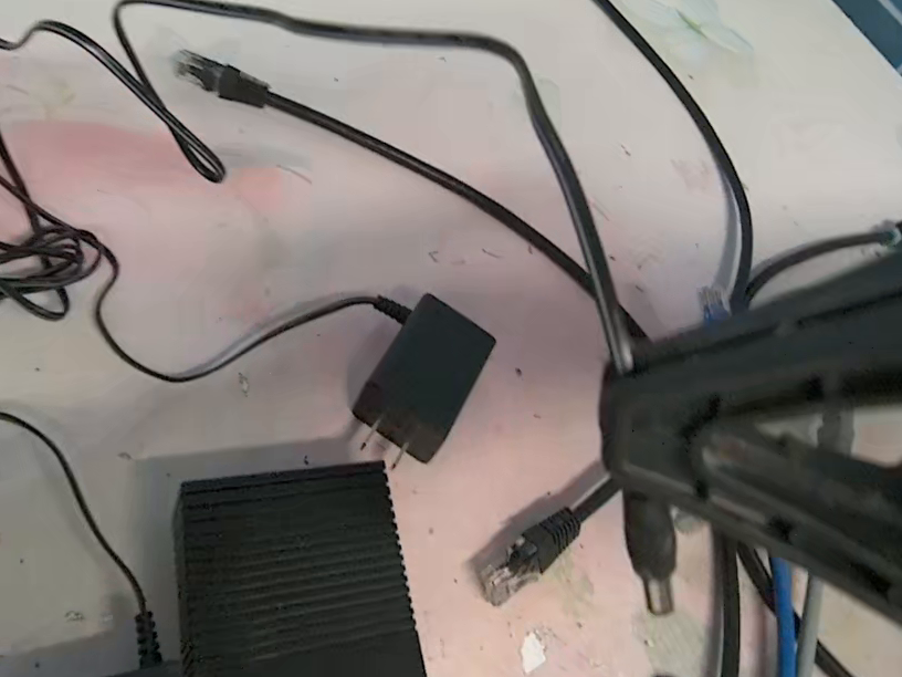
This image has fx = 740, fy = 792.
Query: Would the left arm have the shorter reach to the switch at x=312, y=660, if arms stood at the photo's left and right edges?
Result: yes
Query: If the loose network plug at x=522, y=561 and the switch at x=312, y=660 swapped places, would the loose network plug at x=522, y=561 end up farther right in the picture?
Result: no
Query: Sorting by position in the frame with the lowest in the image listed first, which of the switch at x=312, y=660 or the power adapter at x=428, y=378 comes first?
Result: the switch
